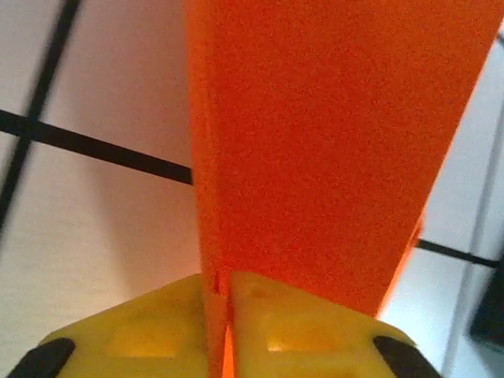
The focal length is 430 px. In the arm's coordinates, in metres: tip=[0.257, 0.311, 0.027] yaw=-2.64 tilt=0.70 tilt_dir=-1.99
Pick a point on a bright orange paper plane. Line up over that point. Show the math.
Bright orange paper plane: at (342, 82)
Going straight down, the gripper lands at: (184, 272)
Offset right in the image ≈ 0.049 m
Offset up in the image ≈ 0.048 m
Image right, in the arm's axes = (cos(yaw), sin(yaw)) = (cos(-2.64), sin(-2.64)) = (-0.877, -0.481)
Image up, in the arm's axes = (-sin(yaw), cos(yaw)) = (0.481, -0.877)
Move = offset right · image right + offset up · image up = 0.049 · (-0.877, -0.481) + 0.048 · (0.481, -0.877) = (-0.020, -0.066) m
Goal = tip + move = (0.257, 0.311) + (-0.020, -0.066) = (0.237, 0.245) m
Length of the move = √((-0.020)² + (-0.066)²) = 0.069 m
Lined up before moving (within 0.02 m)? 0.069 ≥ 0.02, so no
